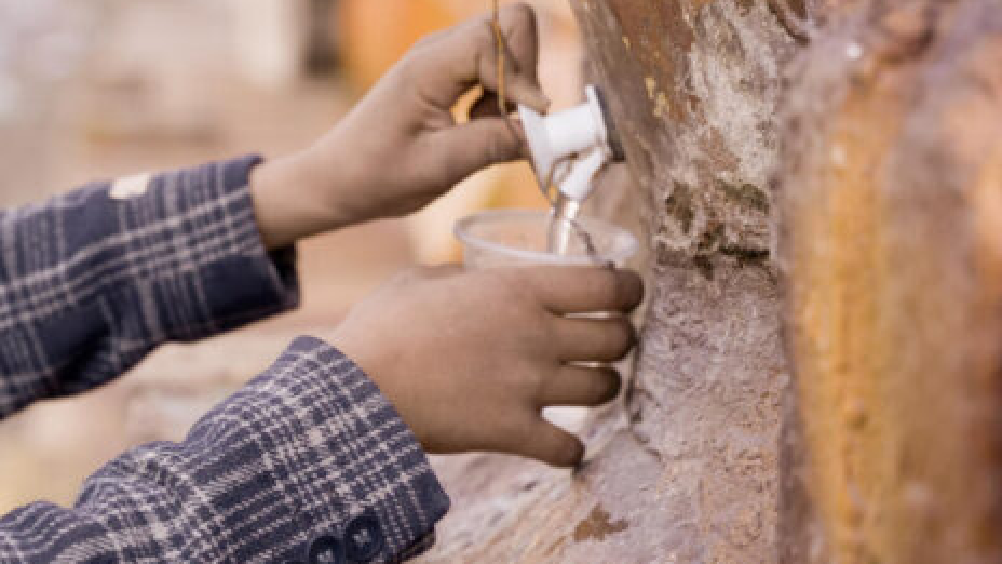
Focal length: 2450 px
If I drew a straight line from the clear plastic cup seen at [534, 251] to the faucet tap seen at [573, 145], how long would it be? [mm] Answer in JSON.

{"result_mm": 45}

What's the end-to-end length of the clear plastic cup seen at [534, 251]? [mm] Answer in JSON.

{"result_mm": 104}

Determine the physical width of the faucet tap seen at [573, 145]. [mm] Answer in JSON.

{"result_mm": 40}

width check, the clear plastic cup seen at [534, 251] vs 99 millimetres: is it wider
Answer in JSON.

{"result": false}

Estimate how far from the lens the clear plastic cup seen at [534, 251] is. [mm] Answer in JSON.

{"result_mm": 988}

